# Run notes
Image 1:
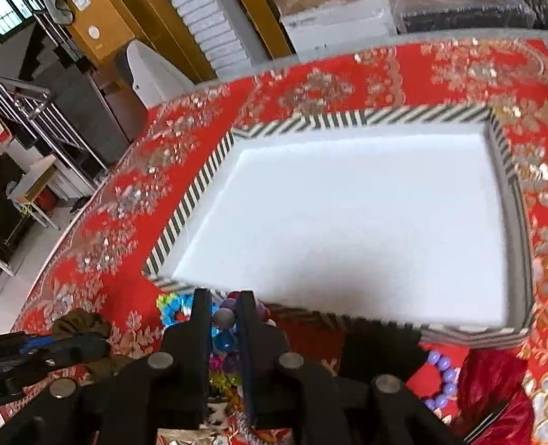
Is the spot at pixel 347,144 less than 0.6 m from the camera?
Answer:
yep
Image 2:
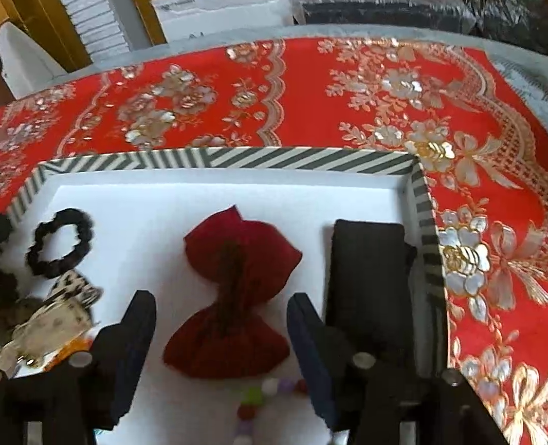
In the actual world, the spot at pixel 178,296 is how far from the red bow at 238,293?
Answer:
around 0.046 m
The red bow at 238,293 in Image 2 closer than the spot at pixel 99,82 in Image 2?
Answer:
yep
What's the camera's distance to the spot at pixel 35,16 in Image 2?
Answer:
around 0.684 m
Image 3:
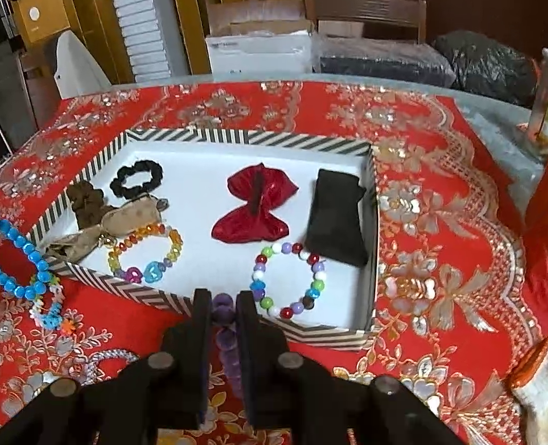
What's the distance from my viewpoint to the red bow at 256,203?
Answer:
around 0.294 m
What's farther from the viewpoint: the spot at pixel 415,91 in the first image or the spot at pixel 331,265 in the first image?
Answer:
the spot at pixel 415,91 in the first image
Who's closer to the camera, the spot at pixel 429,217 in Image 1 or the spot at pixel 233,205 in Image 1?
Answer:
the spot at pixel 429,217 in Image 1
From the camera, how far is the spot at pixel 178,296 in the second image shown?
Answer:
around 0.188 m
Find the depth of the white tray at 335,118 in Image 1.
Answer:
around 0.339 m
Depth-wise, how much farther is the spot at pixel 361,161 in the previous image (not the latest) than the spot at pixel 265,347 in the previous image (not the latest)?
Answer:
around 0.046 m
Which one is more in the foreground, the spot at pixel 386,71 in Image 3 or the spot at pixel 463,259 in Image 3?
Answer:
the spot at pixel 463,259 in Image 3
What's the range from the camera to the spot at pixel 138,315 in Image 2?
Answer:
around 0.092 m
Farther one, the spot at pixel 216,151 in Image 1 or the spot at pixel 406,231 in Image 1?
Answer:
the spot at pixel 216,151 in Image 1
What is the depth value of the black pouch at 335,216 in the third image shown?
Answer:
around 0.260 m
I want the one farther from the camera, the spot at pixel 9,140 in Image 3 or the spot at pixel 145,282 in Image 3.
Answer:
the spot at pixel 9,140 in Image 3
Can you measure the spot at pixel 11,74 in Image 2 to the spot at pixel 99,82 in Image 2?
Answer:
around 0.776 m
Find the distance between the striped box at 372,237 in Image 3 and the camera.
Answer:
around 0.256 m
